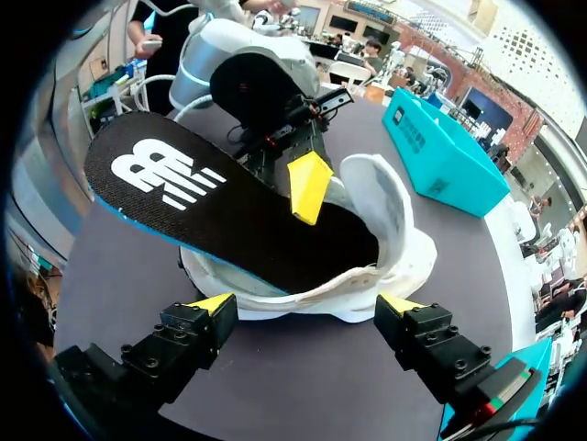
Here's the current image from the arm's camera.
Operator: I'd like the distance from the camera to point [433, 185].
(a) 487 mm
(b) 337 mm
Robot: (b) 337 mm
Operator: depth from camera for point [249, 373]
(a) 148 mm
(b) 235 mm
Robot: (a) 148 mm
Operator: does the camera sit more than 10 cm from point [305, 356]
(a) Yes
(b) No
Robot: (a) Yes
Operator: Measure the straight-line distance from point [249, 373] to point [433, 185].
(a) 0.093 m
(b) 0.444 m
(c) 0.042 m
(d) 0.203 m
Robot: (b) 0.444 m
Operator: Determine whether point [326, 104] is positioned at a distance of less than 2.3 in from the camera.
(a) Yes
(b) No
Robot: (b) No
